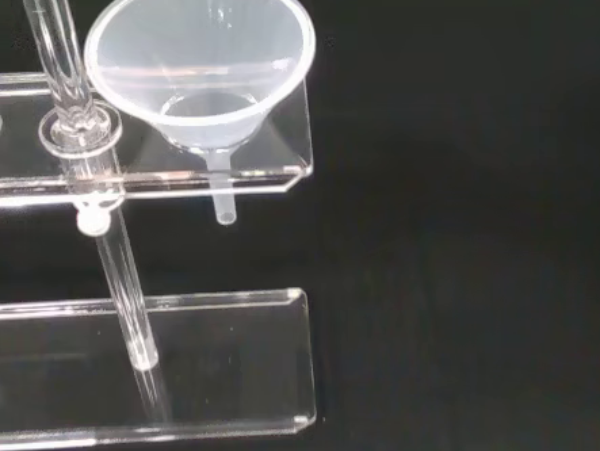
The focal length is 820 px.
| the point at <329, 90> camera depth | 26 inches. |
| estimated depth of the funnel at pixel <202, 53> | 14 inches. |
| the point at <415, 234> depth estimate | 22 inches. |
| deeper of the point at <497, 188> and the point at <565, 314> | The point at <497, 188>. |
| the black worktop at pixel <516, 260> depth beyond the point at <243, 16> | 8 inches. |
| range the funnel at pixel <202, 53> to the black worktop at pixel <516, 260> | 11 inches. |
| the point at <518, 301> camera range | 20 inches. |
